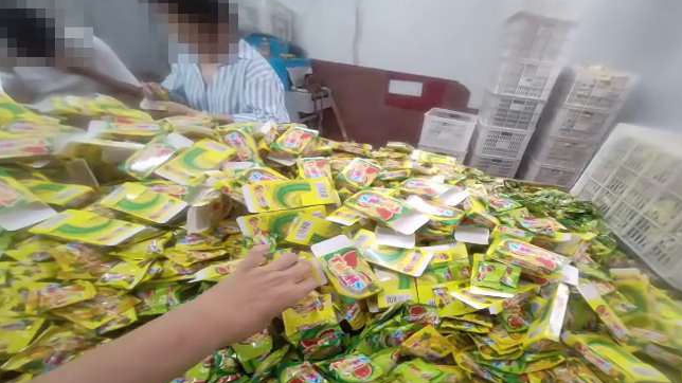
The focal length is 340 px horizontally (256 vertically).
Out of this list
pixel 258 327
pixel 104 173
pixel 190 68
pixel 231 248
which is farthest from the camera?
pixel 190 68

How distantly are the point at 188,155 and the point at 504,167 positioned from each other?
2.63 m

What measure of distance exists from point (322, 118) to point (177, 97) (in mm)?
2342

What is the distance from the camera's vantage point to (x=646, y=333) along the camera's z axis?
0.34 metres

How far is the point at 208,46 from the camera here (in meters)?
1.21

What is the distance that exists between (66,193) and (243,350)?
0.46m

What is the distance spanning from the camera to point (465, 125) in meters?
2.81

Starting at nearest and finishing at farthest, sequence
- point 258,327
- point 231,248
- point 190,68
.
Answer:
point 258,327 → point 231,248 → point 190,68

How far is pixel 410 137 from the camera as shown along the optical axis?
3.93 m

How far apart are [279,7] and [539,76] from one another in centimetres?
209.3

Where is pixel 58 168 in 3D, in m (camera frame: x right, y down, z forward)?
(-0.478, -0.042, 0.759)

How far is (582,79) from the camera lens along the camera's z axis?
222.5 cm

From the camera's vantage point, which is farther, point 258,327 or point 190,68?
point 190,68

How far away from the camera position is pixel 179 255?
0.54 metres

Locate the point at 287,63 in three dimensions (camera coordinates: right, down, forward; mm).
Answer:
(-378, -1439, 3329)

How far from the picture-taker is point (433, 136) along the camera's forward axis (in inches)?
111.53

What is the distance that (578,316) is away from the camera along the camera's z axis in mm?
363

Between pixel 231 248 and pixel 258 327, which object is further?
pixel 231 248

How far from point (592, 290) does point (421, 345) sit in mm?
260

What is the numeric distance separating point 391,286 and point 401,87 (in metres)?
3.23

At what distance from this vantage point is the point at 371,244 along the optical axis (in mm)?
491

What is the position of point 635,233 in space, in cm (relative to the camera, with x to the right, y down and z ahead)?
(72.2, 12.9, 66.9)
